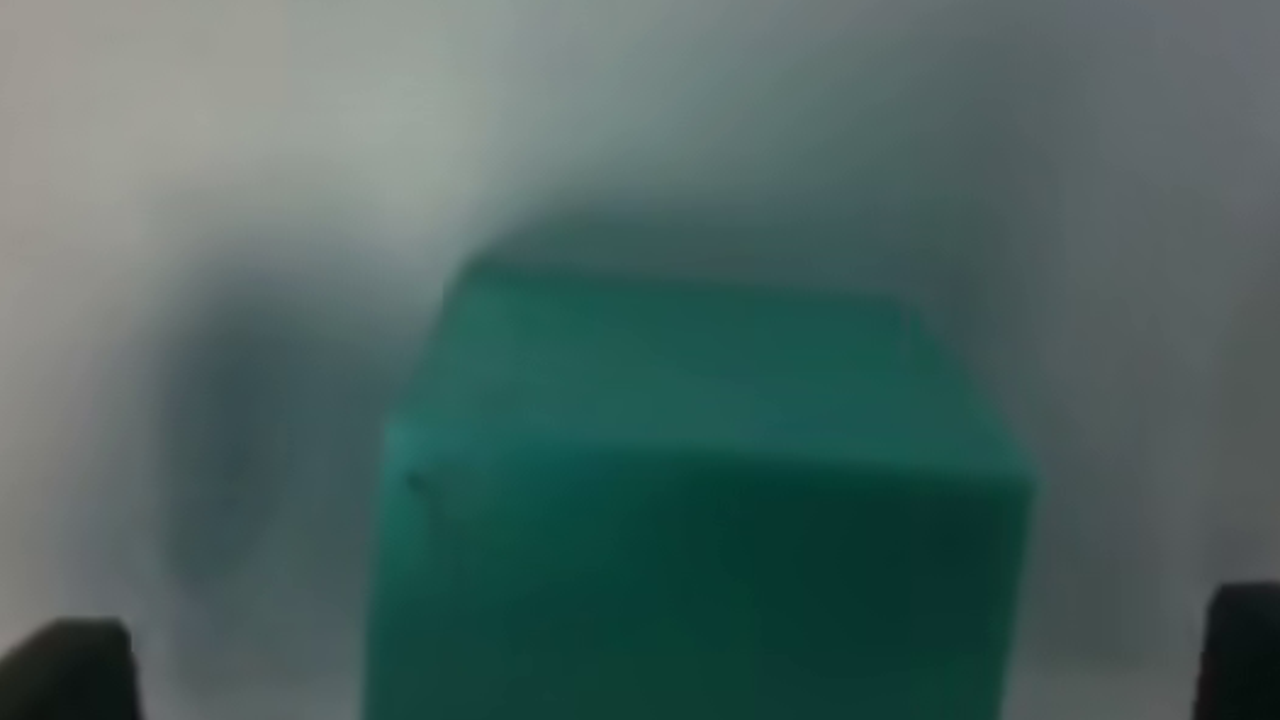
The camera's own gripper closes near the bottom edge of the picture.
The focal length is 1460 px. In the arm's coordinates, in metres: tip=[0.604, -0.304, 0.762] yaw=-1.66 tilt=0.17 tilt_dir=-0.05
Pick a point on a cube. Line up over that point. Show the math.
Cube: at (699, 570)
Spot straight below the gripper: (650, 686)
Gap right in the picture ≈ 0.003 m
Gap up in the picture ≈ 0.016 m
Picture right, in the arm's axes = (cos(yaw), sin(yaw)) = (cos(-1.66), sin(-1.66)) = (-0.089, -0.996)
Picture up, in the arm's axes = (-sin(yaw), cos(yaw)) = (0.996, -0.089)
Move = gap right · picture right + gap up · picture up = 0.003 · (-0.089, -0.996) + 0.016 · (0.996, -0.089) = (0.016, -0.004) m
Target = tip + move = (0.604, -0.304) + (0.016, -0.004) = (0.620, -0.308) m
Length of the move = √(0.016² + (-0.004)²) = 0.016 m
Lined up before the move (within 0.02 m)? 0.016 < 0.02, so yes
